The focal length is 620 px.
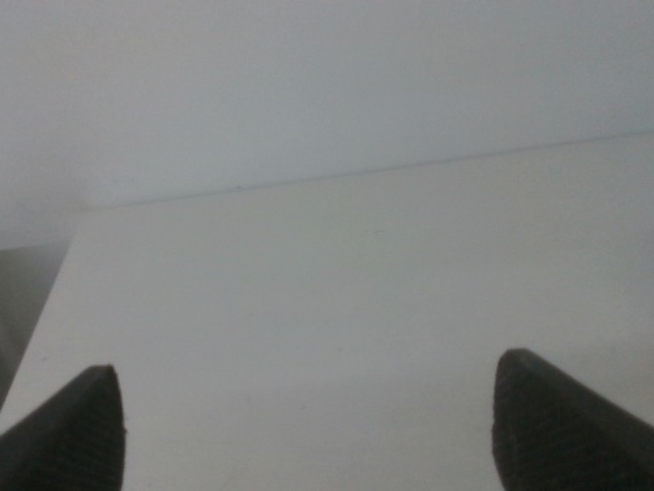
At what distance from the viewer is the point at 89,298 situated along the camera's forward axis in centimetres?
52.7

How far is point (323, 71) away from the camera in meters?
0.599

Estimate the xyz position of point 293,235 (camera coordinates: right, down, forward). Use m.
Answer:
(-0.031, -0.010, 0.577)

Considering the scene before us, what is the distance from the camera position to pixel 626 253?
0.497 metres

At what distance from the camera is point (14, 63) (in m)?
0.567

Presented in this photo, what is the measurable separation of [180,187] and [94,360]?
0.808ft

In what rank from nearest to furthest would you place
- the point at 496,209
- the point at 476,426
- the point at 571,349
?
the point at 476,426 < the point at 571,349 < the point at 496,209

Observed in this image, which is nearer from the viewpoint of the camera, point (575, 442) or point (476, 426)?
point (575, 442)

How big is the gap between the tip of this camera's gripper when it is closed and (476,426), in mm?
277

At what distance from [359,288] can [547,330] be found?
0.143 meters

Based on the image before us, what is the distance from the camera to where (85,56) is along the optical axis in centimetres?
56.9

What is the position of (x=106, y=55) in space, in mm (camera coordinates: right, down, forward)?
(-205, -178, 570)

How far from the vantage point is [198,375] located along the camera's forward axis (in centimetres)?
43.1

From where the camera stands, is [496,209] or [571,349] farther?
[496,209]

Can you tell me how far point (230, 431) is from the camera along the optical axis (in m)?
0.386

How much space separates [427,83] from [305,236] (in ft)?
0.645

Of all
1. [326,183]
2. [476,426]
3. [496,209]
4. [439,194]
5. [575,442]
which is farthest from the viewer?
[326,183]

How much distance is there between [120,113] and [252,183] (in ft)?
0.492

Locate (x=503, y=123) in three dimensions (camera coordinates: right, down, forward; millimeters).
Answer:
(181, -126, 646)

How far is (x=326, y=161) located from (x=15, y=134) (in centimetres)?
31.3

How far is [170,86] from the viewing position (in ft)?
1.945

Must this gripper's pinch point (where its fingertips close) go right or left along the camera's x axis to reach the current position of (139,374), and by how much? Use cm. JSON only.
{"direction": "left", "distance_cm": 13.3}

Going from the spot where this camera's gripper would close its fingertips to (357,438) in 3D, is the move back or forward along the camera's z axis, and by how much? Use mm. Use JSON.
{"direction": "forward", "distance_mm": 251}

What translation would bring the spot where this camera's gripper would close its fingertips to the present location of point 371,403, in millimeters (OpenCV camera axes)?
(30, 71, 274)

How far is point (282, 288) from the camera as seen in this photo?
507 millimetres

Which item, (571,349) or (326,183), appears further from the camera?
(326,183)

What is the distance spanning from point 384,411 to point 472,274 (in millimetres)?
157
